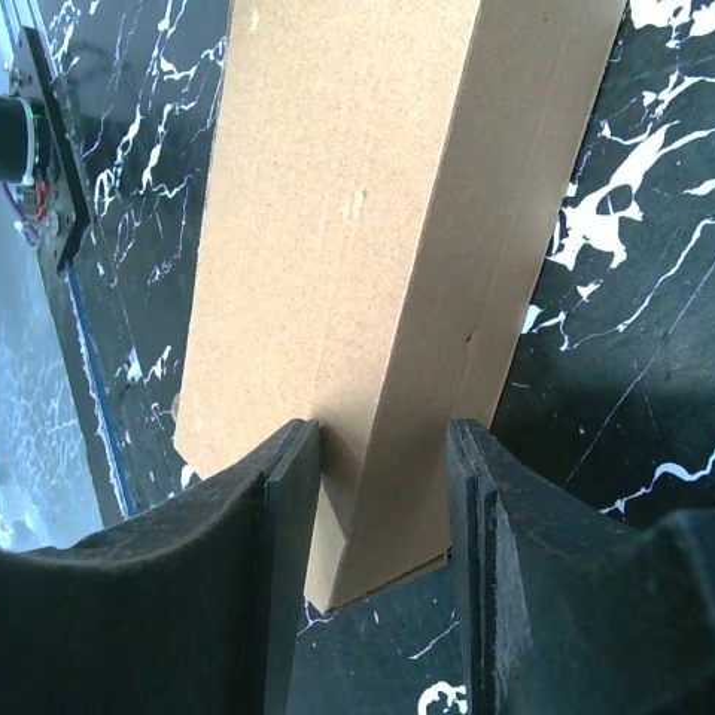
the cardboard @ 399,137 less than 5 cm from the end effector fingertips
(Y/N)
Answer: N
